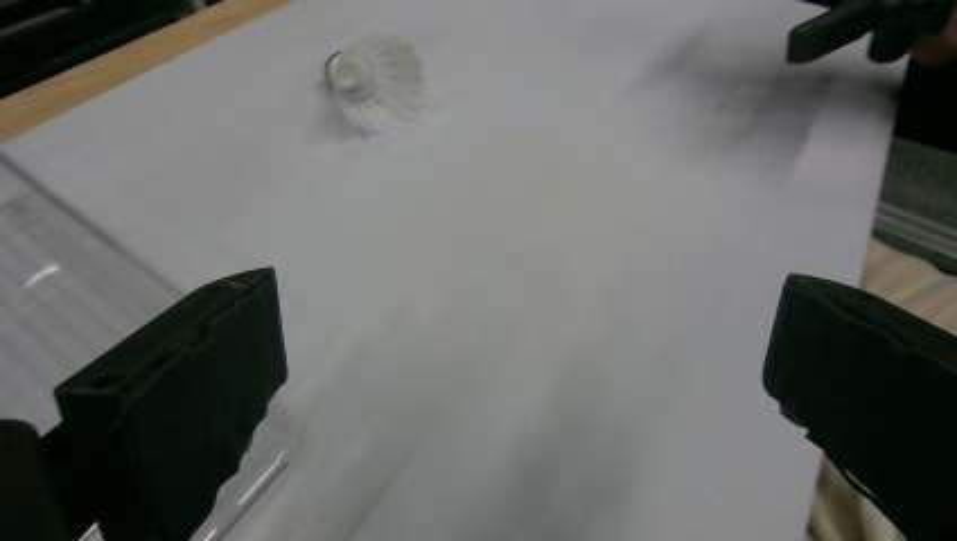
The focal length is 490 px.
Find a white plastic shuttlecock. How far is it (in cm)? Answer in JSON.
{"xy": [373, 73], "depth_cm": 35.2}
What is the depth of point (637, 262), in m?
0.268
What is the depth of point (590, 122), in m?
0.345
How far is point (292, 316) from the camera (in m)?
0.244
